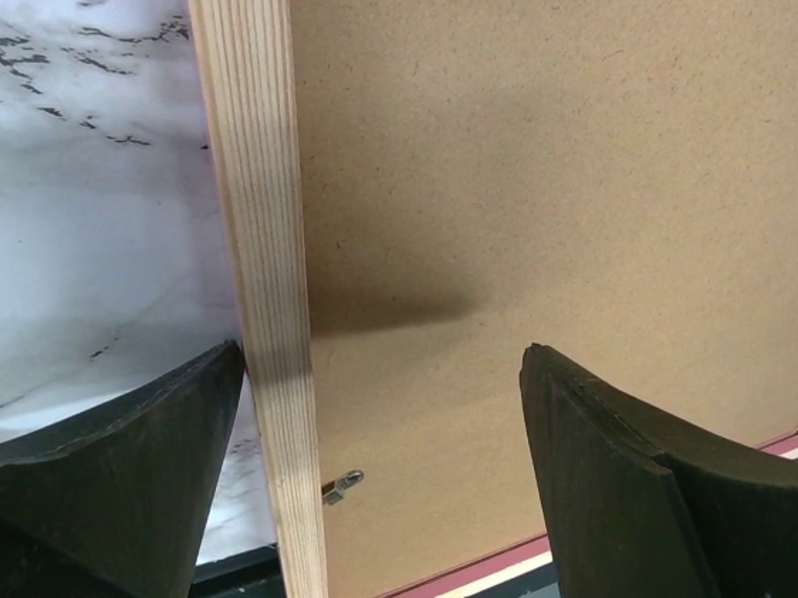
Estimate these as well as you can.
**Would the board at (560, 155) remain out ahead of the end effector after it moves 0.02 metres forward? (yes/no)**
yes

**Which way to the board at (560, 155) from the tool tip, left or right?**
right

